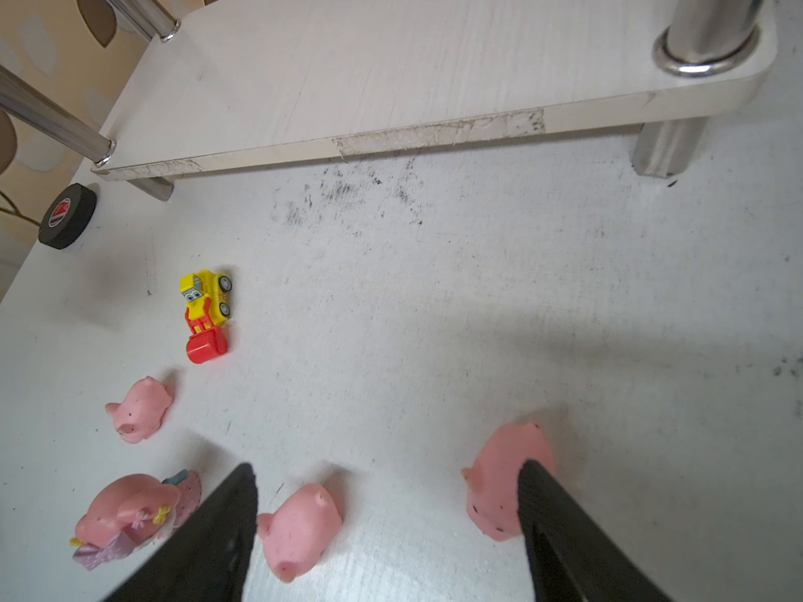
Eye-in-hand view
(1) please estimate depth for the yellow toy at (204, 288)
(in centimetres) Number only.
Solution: 27.7
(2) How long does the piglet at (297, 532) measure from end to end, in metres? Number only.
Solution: 0.045
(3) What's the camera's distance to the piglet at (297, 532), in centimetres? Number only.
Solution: 18.1
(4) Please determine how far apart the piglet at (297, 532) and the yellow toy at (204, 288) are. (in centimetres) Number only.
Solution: 18.2
